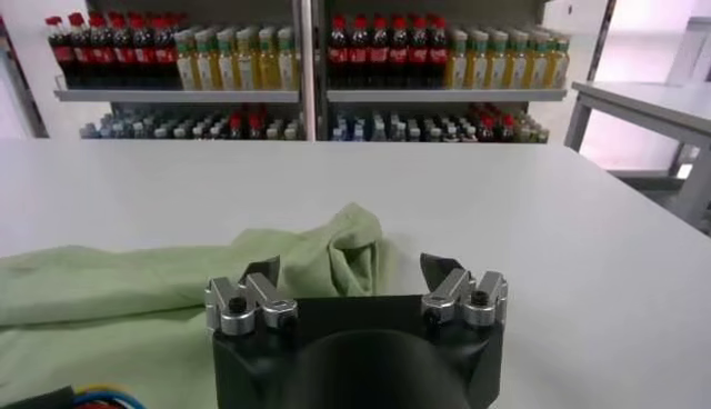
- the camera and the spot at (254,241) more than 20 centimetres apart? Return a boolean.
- true
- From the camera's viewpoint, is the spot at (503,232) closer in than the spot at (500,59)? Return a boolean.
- true
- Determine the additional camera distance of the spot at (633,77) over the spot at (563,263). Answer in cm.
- roughly 158.9 centimetres
